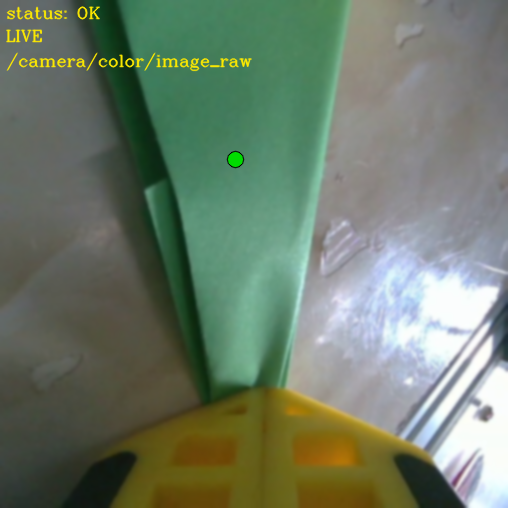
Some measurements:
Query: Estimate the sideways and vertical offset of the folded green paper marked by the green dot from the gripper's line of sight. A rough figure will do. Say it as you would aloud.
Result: left: zero inches and up: two inches
